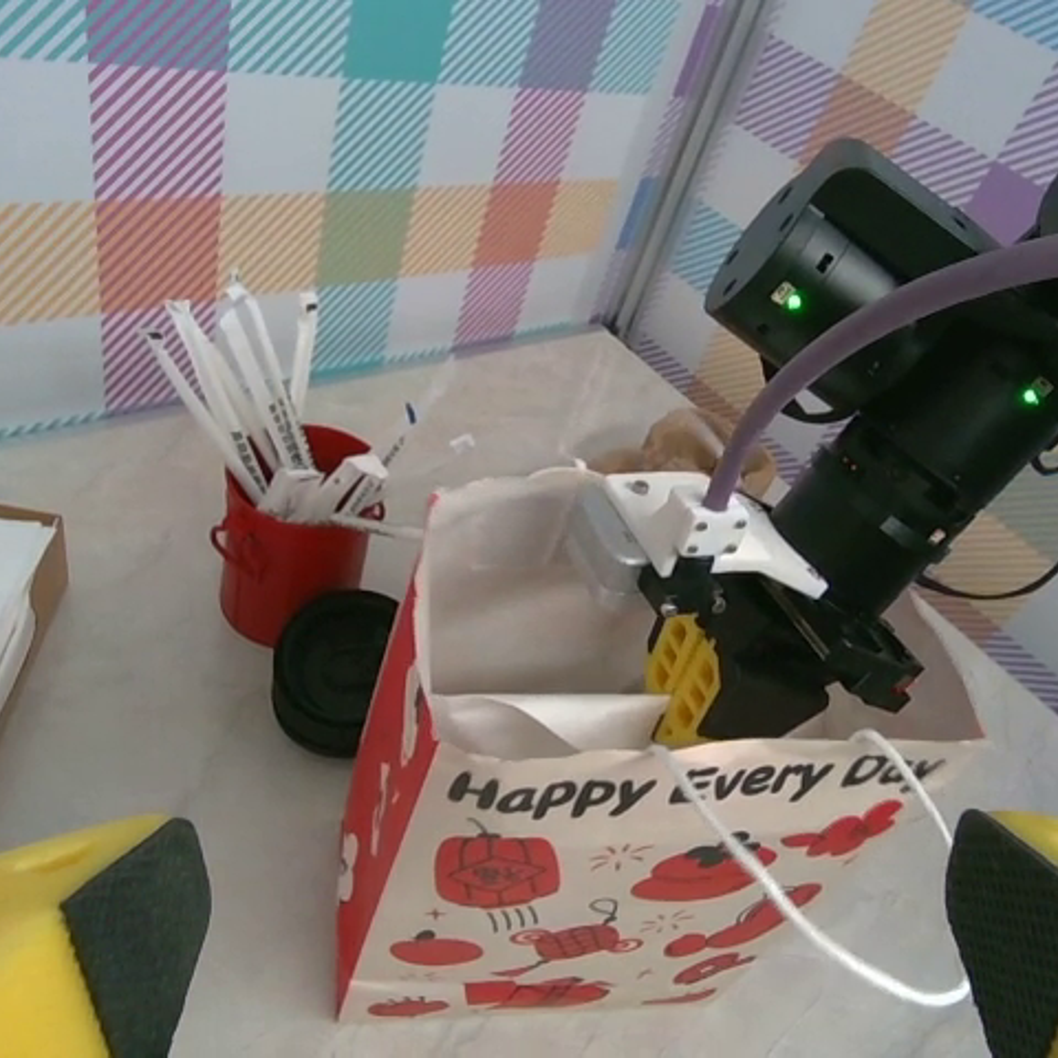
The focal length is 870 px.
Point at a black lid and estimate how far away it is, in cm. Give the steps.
Position in the image: (329, 651)
Edge pixels: (302, 746), (347, 592)
Size in pixels = sqrt((347 - 302)^2 + (746 - 592)^2) = 160 px
True size: about 9.4 cm
Distance from the camera = focal length * true size / size in pixels = 870 * 9.4 / 160 = 51.1 cm
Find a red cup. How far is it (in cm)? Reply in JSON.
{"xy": [281, 563], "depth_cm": 51.0}
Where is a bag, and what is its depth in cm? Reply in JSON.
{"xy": [530, 865], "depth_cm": 31.2}
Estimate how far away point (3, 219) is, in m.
0.543
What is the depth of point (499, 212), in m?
0.832
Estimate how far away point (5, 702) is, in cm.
46.5
